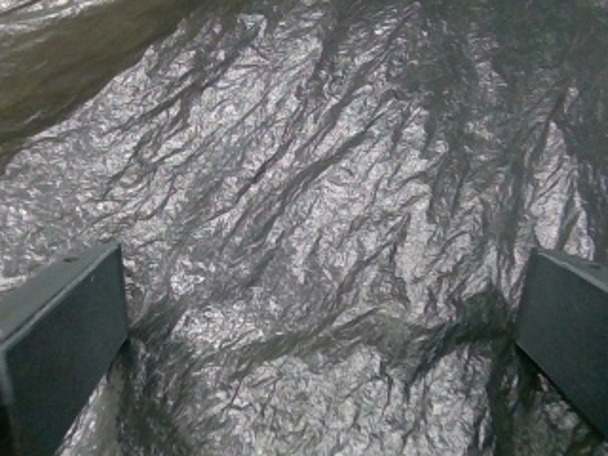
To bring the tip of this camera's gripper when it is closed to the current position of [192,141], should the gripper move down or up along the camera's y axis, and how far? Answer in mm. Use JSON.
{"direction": "up", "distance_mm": 31}

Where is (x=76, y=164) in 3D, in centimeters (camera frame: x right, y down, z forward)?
(-6.0, -1.7, 10.6)

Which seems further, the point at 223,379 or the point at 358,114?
the point at 358,114

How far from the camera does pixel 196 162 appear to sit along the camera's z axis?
112 millimetres

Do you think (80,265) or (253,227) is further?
(253,227)

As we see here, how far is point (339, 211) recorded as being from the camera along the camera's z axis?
4.59 inches

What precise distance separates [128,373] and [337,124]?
0.300 feet

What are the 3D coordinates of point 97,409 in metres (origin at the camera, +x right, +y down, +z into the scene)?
(-0.041, 0.036, 0.080)

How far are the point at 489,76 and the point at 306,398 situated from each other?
4.29 inches

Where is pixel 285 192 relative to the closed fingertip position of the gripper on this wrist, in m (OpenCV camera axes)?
(-0.007, -0.017, 0.006)

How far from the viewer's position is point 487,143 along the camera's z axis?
113 mm

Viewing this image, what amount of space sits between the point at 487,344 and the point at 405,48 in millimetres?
99

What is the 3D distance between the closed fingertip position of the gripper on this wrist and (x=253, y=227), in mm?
17

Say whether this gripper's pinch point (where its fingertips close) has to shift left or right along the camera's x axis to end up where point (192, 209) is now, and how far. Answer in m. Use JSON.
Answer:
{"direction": "left", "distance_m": 0.032}

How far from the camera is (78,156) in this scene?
108 millimetres

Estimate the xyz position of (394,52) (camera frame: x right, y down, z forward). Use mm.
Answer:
(29, -58, 137)

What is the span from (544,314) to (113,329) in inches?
3.29

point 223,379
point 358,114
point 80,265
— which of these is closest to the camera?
point 80,265

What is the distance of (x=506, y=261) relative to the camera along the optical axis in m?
0.095

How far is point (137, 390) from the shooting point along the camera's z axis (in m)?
0.081

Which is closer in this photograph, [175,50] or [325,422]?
[325,422]

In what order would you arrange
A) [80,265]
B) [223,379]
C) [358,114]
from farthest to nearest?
[358,114] → [223,379] → [80,265]

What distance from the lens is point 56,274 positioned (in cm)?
6.9

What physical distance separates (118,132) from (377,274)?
0.270 feet

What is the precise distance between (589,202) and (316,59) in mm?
86

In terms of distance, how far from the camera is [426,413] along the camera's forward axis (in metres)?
0.094

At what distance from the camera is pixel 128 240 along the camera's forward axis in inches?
3.73
